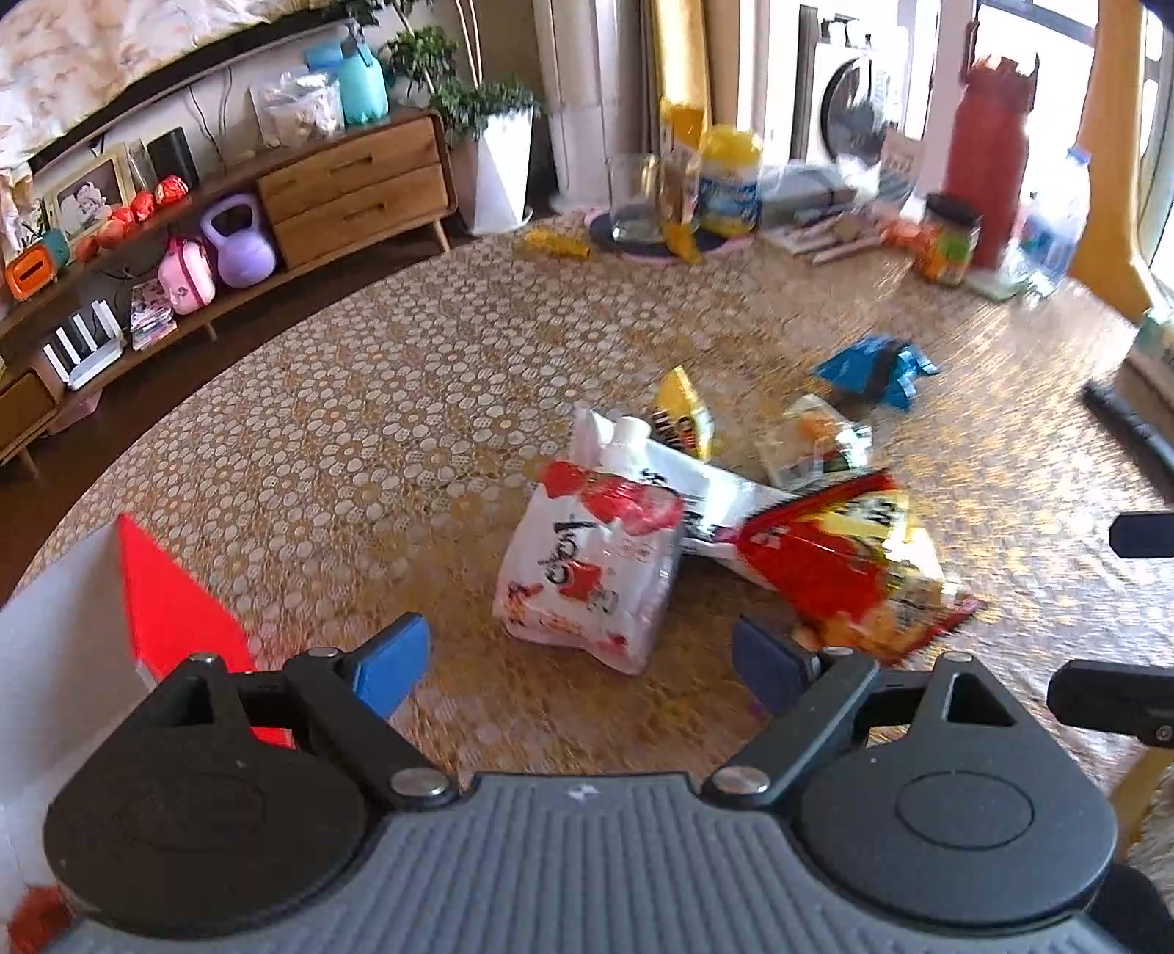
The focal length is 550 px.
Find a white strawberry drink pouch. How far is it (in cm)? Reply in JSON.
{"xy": [588, 568], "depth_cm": 22.6}
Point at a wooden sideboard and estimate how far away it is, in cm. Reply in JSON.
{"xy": [336, 197], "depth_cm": 121.6}
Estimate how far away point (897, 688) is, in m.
0.08
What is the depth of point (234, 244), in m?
1.15
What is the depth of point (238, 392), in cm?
40.4
